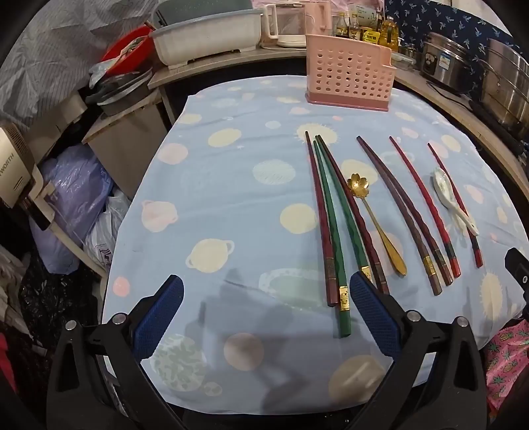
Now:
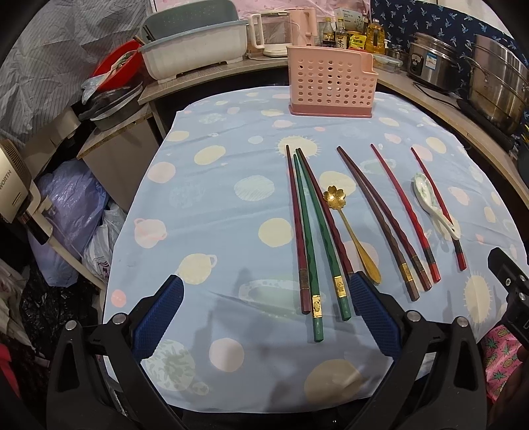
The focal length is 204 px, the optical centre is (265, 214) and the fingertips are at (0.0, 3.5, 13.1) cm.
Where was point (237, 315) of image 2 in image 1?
[256, 307]
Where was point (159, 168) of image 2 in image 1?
[170, 149]
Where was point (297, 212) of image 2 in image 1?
[321, 198]
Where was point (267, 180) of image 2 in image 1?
[287, 164]
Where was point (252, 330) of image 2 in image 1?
[271, 324]
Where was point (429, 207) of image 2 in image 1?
[449, 202]
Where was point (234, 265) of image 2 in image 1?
[252, 253]
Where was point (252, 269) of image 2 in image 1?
[272, 257]
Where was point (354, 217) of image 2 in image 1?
[377, 206]
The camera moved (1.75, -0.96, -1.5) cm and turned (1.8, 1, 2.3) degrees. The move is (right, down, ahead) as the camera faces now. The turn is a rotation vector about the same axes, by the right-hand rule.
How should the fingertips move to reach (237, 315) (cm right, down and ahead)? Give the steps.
In image 1: (256, 307)
Lens distortion: too large to triangulate
Depth ≈ 15.7 cm
Right of the camera ≈ -2.3 cm
Down from the camera ≈ 8.5 cm
From the fingertips = (right, down, depth) - fingertips = (-2.3, 8.5, 15.7) - (0.0, 3.5, 13.1) = (-2.3, 5.0, 2.6) cm
Between the fingers? no
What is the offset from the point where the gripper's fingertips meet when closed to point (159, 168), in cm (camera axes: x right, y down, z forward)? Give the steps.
In image 1: (170, 149)
Lens distortion: too large to triangulate
Depth ≈ 29.2 cm
Right of the camera ≈ -17.0 cm
Down from the camera ≈ -7.5 cm
From the fingertips = (right, down, depth) - fingertips = (-17.0, -7.5, 29.2) - (0.0, 3.5, 13.1) = (-17.0, -11.0, 16.1) cm
Between the fingers? no
